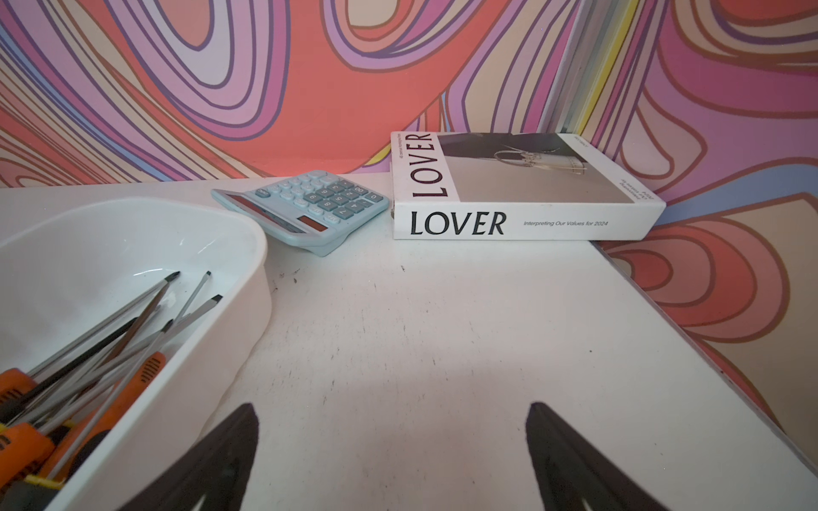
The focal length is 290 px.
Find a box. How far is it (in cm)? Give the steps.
Pixel: (478, 185)
Edge pixels: (393, 185), (646, 187)
Apparent span = √((646 − 393)² + (187 − 185)²) = 253 px
Real span ≈ 27.0 cm
Distance from the camera = focal length × real span ÷ apparent span = 290 × 27.0 ÷ 253 = 30.9 cm
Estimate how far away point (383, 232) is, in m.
0.300
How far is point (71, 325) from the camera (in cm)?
20.6
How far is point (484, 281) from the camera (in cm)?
25.5
